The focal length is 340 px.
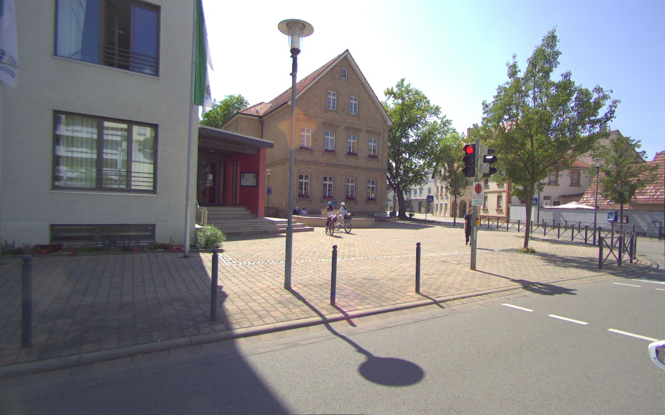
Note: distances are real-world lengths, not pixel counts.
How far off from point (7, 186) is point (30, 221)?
911mm

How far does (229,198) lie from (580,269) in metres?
16.2

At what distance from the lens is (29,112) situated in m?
8.33

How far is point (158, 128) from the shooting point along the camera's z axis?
9808 mm

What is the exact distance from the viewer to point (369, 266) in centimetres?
830

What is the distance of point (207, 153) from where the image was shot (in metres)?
18.1

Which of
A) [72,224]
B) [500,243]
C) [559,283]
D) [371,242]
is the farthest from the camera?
[500,243]

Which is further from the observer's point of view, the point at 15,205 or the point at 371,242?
the point at 371,242

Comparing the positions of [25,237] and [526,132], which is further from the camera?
[526,132]

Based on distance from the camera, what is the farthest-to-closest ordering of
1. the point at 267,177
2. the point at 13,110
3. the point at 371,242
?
the point at 267,177, the point at 371,242, the point at 13,110

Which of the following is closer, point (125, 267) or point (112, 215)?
point (125, 267)

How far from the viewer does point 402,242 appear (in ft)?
45.1

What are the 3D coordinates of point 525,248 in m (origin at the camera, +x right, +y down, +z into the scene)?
(7.45, 1.44, 13.32)

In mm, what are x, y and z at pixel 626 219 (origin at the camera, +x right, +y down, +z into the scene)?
(24632, 742, 28848)

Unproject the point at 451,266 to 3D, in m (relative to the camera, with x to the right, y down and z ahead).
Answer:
(2.97, 1.40, 8.74)

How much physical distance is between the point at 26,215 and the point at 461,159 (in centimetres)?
1089

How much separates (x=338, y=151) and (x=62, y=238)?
25.5 meters

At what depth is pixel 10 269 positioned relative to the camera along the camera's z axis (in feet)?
20.0

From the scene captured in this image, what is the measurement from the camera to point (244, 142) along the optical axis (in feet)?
55.0

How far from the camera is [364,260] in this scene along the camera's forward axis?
9172mm

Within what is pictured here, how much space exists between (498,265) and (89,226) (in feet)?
37.2

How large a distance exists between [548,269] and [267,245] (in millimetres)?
8028

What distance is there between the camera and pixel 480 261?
9.75 m
